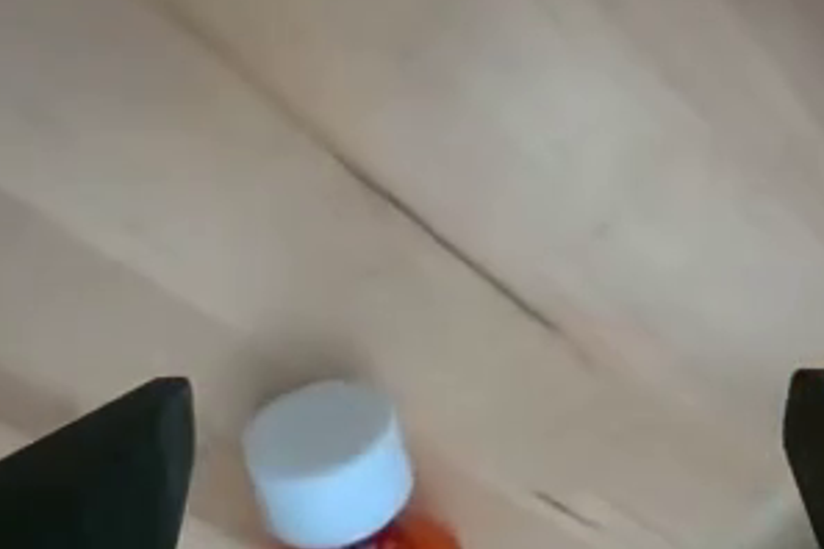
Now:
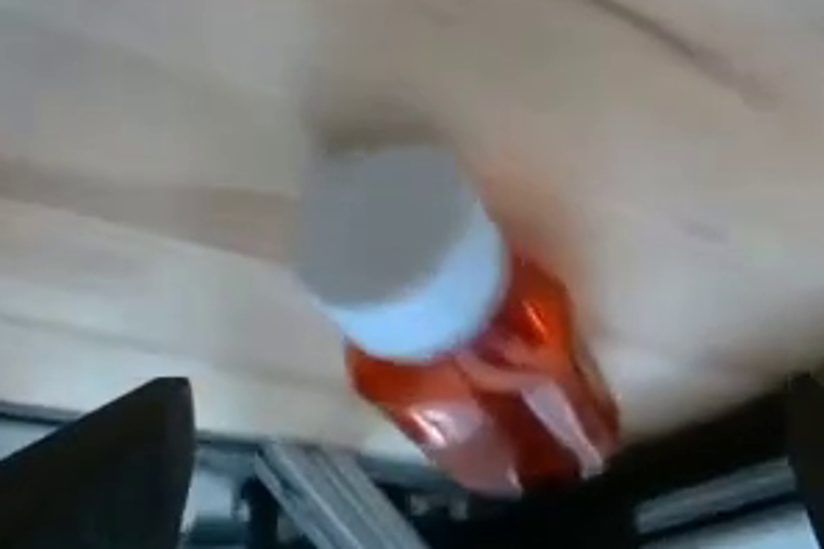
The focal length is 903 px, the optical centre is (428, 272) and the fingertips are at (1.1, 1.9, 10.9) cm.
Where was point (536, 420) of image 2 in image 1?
out of view
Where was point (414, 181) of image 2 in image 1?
[348, 399]
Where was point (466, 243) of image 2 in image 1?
[387, 441]
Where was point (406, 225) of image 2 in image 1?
[341, 425]
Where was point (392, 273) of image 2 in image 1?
[329, 451]
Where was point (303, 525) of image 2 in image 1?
out of view
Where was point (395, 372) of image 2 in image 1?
out of view
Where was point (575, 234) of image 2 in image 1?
[473, 516]
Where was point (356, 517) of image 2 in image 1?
out of view
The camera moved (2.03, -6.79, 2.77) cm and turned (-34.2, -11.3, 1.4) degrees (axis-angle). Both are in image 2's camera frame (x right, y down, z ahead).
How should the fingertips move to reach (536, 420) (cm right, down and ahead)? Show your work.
Same point in image 1: out of view, so can't triangulate
Estimated depth ≈ 17.3 cm
Right of the camera = (x - centre x) · depth / focal length = (536 - 428) · 17.3 / 903 = 2.1 cm
Down from the camera = (y - centre y) · depth / focal length = (420 - 272) · 17.3 / 903 = 2.8 cm
Offset = (right, down, depth) - fingertips = (2.1, 2.8, 17.3) - (1.1, 1.9, 10.9) = (1.0, 0.9, 6.4) cm
Between the fingers? no
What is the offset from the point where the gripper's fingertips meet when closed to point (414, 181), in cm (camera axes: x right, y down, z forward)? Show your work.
Same point in image 1: (348, 399)
Lens distortion: small
Corrected for the turn = (348, 399) rotated by (34.2, 11.3, -1.4) degrees = (530, -175)
Disparity in y = -175 - 181 = -356 px
Pixels from centre = -175 - 272 = -447 px
Depth = (focal length · move down - pixels from centre · move ahead) / disparity = (903 · (-6.79) - (-447) · 2.77) / (-356) = (-6131.37 - (-1238.19)) / (-356) = -4893.18 / (-356) = 13.7 cm
Right of the camera = (x - centre x) · depth / focal length = (414 - 428) · 13.7 / 903 = -0.2 cm
Down from the camera = (y - centre y) · depth / focal length = (181 - 272) · 13.7 / 903 = -1.4 cm
Offset = (right, down, depth) - fingertips = (-0.2, -1.4, 13.7) - (1.1, 1.9, 10.9) = (-1.3, -3.3, 2.8) cm
Between the fingers? no
